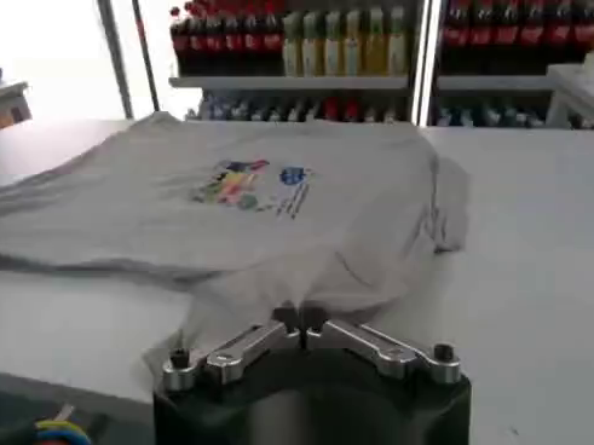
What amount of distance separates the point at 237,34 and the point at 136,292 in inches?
51.25

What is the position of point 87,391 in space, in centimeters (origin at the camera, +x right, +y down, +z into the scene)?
(-14.2, 11.4, 26.4)

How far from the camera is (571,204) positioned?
460 mm

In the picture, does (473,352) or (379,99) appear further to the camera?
(379,99)

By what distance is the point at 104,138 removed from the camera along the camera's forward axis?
0.73m

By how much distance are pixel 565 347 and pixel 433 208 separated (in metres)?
0.20

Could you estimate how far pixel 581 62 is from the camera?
1.25m

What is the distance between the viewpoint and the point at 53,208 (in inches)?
19.04

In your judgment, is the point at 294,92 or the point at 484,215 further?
the point at 294,92

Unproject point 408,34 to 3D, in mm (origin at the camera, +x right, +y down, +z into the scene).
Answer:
(360, -608, 1310)

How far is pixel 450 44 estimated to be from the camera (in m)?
1.28

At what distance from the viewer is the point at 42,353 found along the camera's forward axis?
0.960 ft

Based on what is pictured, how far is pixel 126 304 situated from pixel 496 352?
0.29 metres

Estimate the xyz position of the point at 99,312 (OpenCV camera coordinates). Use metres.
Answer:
(-0.165, 0.075, 0.328)

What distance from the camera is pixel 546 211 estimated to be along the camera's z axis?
0.45 metres

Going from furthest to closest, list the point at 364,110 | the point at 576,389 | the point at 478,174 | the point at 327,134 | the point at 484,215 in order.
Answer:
the point at 364,110 → the point at 327,134 → the point at 478,174 → the point at 484,215 → the point at 576,389

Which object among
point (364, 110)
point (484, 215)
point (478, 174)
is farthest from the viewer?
point (364, 110)

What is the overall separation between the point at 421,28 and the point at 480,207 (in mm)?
917

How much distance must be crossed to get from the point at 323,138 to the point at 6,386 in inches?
20.79

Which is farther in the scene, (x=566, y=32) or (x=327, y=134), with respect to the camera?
(x=566, y=32)

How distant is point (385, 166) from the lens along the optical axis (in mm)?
551

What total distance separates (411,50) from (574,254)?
1.12m

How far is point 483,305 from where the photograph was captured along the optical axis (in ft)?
1.06
